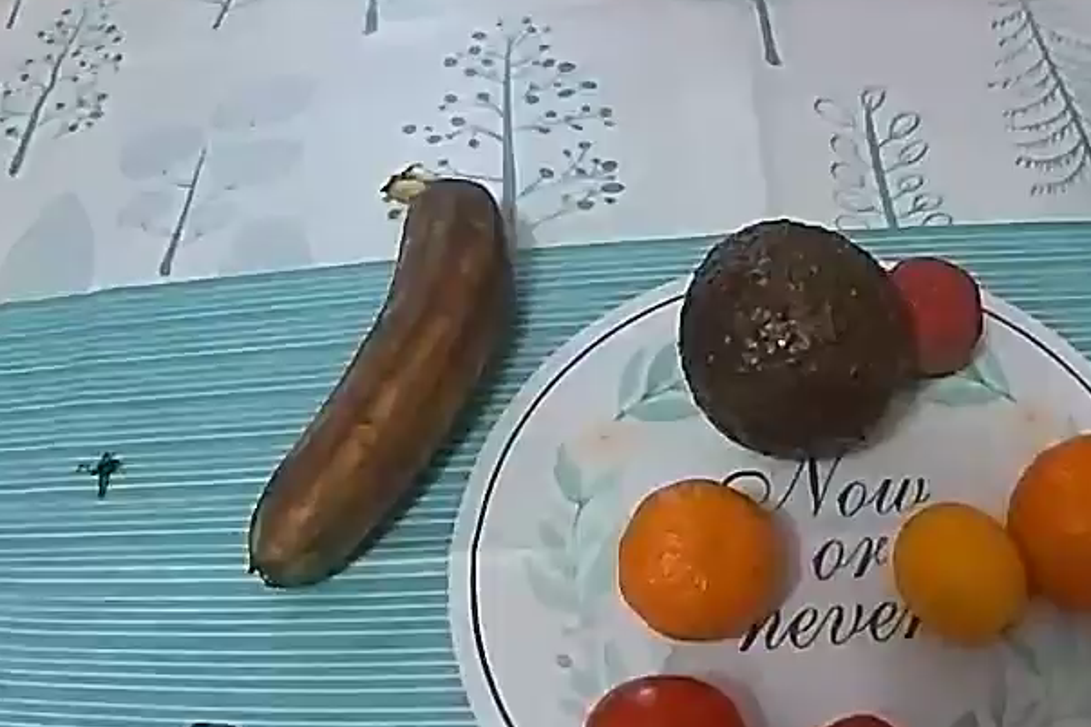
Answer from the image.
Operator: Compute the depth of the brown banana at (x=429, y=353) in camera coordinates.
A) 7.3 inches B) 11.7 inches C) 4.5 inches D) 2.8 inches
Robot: B)
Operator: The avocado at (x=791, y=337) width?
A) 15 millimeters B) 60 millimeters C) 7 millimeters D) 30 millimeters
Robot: B)
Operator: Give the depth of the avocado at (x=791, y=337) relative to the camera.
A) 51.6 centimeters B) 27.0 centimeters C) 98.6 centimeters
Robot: B)
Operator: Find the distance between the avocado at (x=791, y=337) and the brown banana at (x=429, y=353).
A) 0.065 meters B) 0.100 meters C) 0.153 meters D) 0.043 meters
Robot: B)
